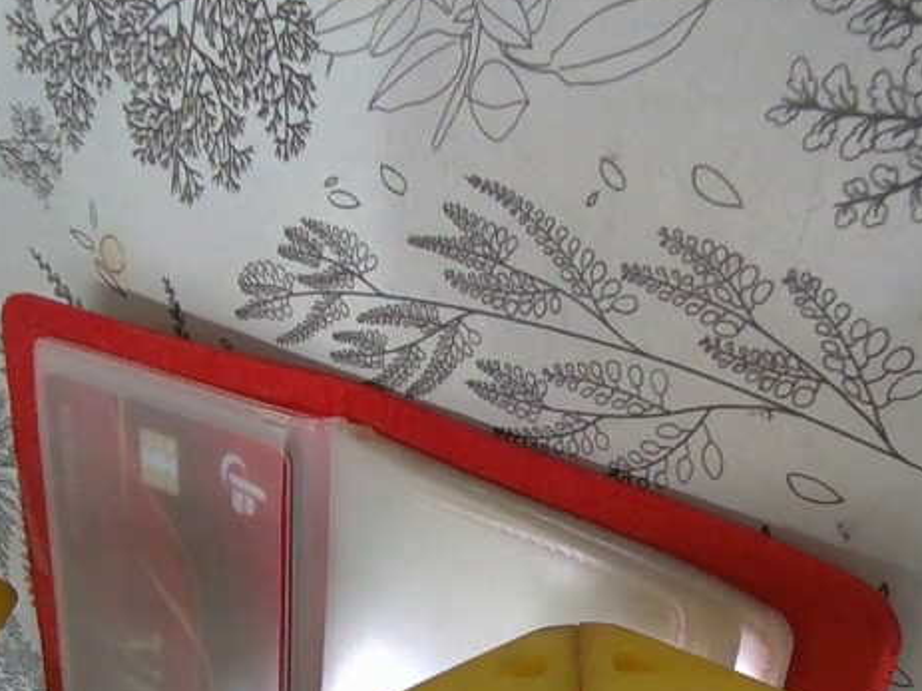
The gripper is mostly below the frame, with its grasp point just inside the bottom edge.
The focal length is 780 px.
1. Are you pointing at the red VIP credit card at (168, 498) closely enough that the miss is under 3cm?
No
